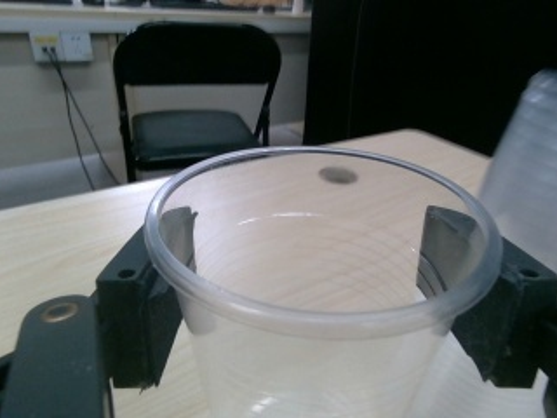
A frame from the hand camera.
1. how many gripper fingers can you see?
There are two gripper fingers in view.
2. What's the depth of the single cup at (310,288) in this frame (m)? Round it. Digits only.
0.16
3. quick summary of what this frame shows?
A robot gripper is holding a clear plastic cup over a light wood table, with a black folding chair behind it.
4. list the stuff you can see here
I can see a clear plastic cup, a black gripper, what looks like a stack of clear cups, a light wood table, a black folding chair, and a wall outlet with cables.
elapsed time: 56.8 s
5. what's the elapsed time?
56.8 s
